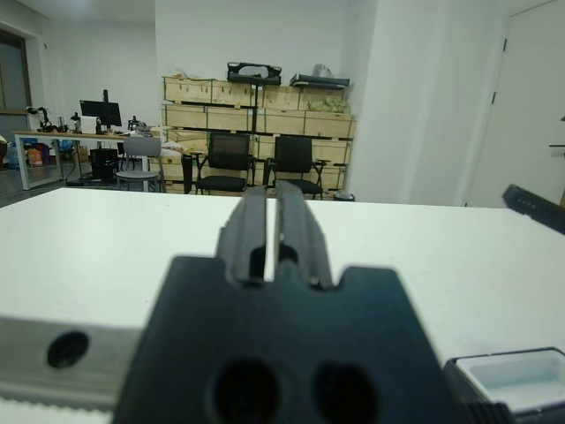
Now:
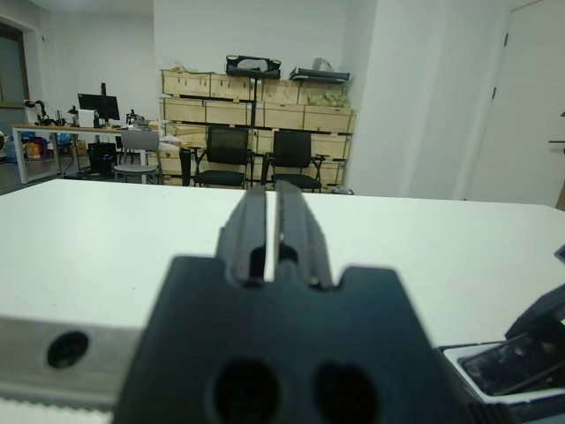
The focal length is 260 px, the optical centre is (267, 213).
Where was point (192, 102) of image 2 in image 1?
[193, 108]
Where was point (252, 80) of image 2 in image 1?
[253, 87]
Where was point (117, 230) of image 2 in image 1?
[125, 239]
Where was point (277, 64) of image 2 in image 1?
[278, 71]
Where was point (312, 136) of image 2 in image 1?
[313, 141]
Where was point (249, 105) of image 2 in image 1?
[250, 111]
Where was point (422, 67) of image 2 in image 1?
[421, 73]
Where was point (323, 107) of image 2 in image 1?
[323, 112]
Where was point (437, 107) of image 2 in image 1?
[437, 112]
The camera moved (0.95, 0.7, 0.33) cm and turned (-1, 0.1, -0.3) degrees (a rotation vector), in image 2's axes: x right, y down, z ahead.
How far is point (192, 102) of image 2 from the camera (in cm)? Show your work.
In image 1: (193, 108)
Lens distortion: small
With the camera's turn undone = (193, 108) rotated by (1, -0.1, 0.3) degrees = (193, 102)
Disparity in x = 193 − 192 = 1 px, too small to triangulate
Depth ≈ 293.7 cm
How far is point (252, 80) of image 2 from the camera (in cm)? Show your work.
In image 1: (253, 87)
Lens distortion: small
With the camera's turn undone = (253, 87) rotated by (1, -0.1, 0.3) degrees = (253, 81)
Disparity in x = 253 − 252 = 1 px, too small to triangulate
Depth ≈ 283.9 cm
